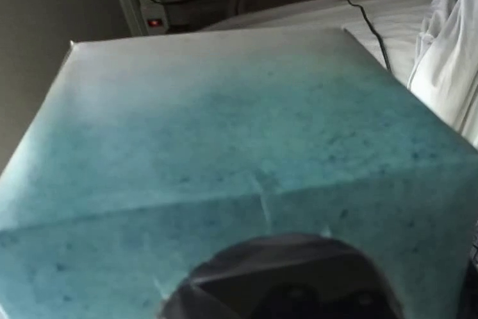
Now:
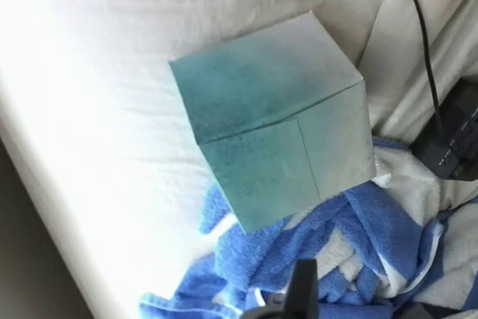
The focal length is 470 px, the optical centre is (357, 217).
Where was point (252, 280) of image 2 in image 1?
out of view
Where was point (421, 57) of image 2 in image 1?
hidden
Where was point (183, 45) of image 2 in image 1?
hidden
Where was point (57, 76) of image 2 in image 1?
hidden
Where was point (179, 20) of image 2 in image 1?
hidden
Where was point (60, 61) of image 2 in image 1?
hidden
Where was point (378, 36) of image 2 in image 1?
hidden
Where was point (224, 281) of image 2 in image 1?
out of view
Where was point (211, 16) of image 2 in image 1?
hidden
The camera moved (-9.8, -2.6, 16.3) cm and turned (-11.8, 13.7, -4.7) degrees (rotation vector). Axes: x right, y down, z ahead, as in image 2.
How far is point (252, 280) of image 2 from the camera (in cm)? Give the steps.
In image 1: out of view, so can't triangulate
Estimated depth ≈ 54.4 cm
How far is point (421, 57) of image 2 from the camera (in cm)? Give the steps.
In image 1: hidden, so can't triangulate
Estimated depth ≈ 44.0 cm
